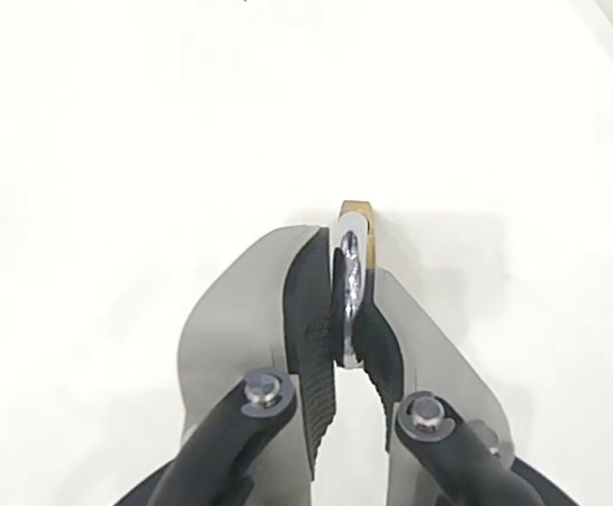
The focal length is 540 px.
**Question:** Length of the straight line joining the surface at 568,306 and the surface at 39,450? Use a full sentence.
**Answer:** Measured point to point, the surface at 568,306 and the surface at 39,450 are 18.4 cm apart.

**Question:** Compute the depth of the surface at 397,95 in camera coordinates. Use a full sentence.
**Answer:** The surface at 397,95 lies at roughly 16.6 cm from the camera.

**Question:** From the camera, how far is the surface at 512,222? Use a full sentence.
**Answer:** Measured from the camera, the surface at 512,222 is 16.3 cm away.

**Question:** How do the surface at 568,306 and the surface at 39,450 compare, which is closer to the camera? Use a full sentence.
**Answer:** Of the surface at 568,306 and the surface at 39,450, the one in front from the camera's view is the surface at 568,306.

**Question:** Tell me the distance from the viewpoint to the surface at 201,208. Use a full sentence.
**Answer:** The camera sees the surface at 201,208 at a depth of 17.6 cm.

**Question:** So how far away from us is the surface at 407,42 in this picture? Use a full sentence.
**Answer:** The estimated depth of the surface at 407,42 from the camera is 16.5 cm.

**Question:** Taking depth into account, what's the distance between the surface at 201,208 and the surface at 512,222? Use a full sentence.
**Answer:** The segment joining the surface at 201,208 and the surface at 512,222 has a length of 9.8 cm.

